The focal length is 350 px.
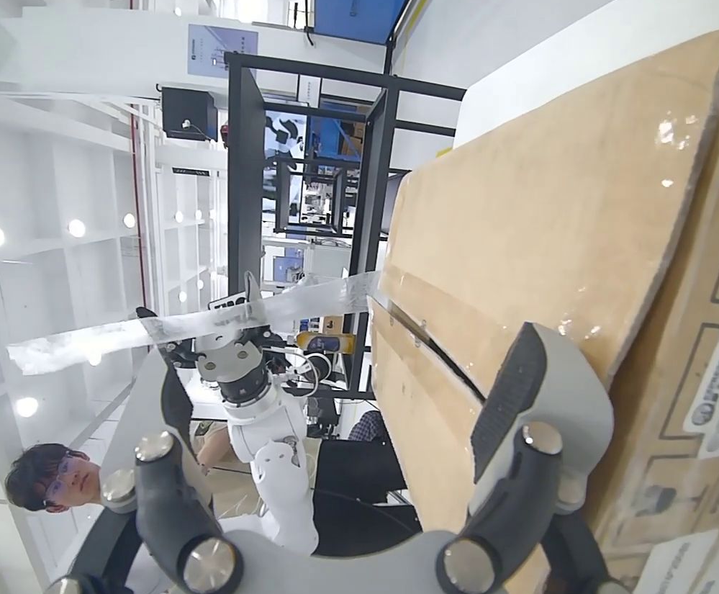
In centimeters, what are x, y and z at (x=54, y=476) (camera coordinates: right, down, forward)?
(-83.0, 48.8, 88.6)

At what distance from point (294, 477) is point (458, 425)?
39.0 cm

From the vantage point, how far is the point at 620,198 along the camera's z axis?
9.2 centimetres

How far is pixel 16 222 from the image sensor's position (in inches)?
139.62

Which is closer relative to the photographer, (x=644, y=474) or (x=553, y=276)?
(x=644, y=474)

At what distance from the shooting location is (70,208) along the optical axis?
4.165m

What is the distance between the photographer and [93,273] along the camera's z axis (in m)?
4.603

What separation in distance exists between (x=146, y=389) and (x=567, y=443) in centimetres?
10.6

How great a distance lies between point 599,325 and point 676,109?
0.187ft

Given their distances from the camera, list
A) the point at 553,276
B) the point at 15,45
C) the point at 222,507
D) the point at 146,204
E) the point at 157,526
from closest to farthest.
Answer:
1. the point at 157,526
2. the point at 553,276
3. the point at 222,507
4. the point at 15,45
5. the point at 146,204

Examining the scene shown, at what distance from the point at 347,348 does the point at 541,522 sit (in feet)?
3.120

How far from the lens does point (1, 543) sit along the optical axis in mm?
2902

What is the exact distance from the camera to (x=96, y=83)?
3032 millimetres

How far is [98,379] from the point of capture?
15.322 feet

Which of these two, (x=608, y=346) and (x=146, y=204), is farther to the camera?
(x=146, y=204)

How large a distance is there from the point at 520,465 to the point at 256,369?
1.245ft

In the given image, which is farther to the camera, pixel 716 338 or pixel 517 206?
pixel 517 206

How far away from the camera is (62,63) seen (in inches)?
115.79

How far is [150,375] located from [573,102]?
161 mm

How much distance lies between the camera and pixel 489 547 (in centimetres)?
5.8

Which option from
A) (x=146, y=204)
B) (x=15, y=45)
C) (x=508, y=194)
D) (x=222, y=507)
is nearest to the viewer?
(x=508, y=194)

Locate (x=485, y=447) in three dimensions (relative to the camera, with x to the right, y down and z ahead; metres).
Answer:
(0.031, 0.038, 0.084)

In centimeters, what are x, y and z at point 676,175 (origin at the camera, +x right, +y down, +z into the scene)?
(7.4, -2.8, 7.7)
